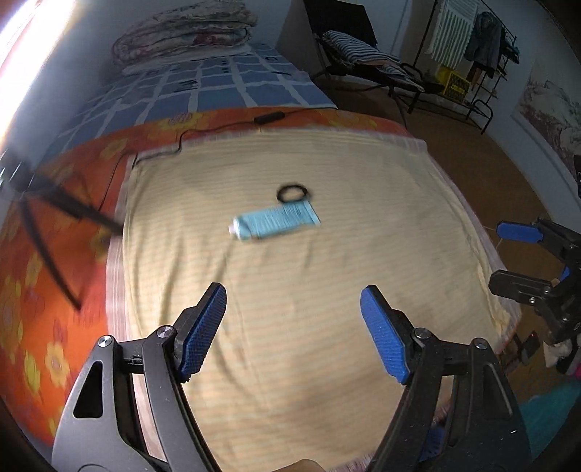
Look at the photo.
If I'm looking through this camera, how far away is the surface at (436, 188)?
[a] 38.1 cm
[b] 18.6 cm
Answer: [a]
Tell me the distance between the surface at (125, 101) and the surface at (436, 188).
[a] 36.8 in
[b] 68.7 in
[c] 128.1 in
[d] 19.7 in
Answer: [a]
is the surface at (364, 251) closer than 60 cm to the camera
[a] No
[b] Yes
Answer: [b]
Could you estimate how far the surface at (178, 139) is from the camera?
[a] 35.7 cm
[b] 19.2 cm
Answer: [a]
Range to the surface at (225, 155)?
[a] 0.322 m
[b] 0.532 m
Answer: [a]
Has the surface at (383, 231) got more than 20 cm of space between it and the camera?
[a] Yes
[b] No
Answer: [a]
